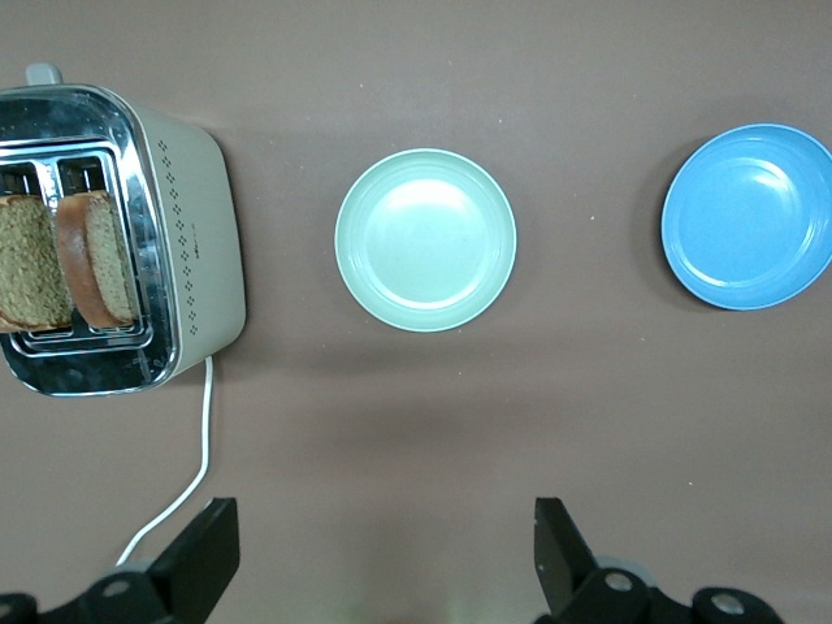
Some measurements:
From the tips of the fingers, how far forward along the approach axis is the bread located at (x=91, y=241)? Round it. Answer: 21 centimeters
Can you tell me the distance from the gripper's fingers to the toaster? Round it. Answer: 39 centimeters
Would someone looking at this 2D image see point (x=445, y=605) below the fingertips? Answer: yes
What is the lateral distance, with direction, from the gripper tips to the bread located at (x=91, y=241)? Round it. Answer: left 23 centimeters
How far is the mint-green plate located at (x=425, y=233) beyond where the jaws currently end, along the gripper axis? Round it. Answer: 42 centimeters
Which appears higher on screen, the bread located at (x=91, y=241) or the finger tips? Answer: the bread located at (x=91, y=241)
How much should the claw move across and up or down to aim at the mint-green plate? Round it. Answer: right 2 centimeters and up 12 centimeters
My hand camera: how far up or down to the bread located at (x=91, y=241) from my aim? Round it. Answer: up 10 centimeters
